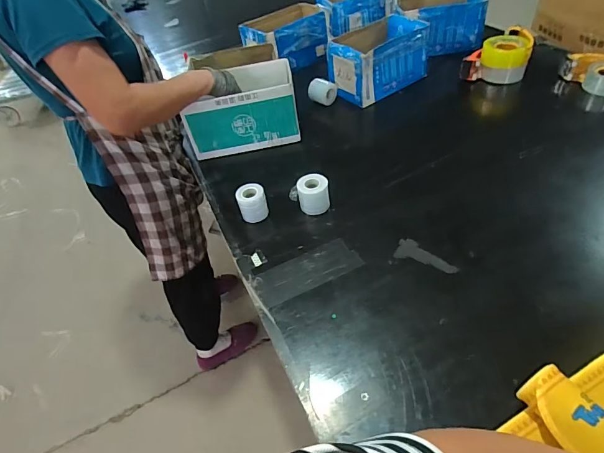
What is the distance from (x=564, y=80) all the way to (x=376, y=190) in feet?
2.43

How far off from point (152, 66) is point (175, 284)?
25.99 inches

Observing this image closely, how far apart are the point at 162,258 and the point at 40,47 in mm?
566

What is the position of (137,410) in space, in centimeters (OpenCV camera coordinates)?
(-62.2, 69.6, 140.4)

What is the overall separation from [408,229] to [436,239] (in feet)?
0.19

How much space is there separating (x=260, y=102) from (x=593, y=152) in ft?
2.56

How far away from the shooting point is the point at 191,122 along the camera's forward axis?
928mm

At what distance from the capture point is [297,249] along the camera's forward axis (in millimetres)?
763

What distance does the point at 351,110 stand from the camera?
1142mm

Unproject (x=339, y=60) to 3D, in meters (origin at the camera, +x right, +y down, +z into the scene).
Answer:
(0.109, -0.488, 1.092)

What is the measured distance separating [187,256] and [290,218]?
0.43 meters

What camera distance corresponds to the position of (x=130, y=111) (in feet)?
2.44

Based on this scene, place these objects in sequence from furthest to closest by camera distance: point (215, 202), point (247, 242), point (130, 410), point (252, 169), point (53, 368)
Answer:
point (53, 368), point (130, 410), point (252, 169), point (215, 202), point (247, 242)

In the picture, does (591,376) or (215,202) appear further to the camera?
(215,202)

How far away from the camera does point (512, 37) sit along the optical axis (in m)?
1.09

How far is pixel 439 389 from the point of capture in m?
0.53

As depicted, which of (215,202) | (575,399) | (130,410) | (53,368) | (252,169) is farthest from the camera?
(53,368)

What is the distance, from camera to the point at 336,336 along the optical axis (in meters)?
0.62

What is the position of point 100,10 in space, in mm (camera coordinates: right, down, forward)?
(-407, -435, 751)

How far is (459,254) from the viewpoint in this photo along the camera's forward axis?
2.279ft

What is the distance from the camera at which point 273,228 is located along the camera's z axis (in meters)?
0.83

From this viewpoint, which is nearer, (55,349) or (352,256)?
(352,256)

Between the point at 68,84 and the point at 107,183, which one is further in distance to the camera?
the point at 107,183
